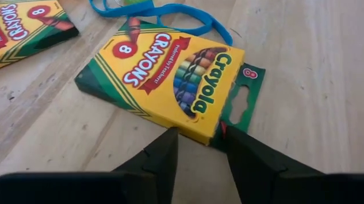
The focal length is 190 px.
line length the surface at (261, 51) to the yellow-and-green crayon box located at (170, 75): 69 millimeters
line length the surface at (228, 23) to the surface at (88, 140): 129 millimeters
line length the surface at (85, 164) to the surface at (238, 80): 102 millimeters
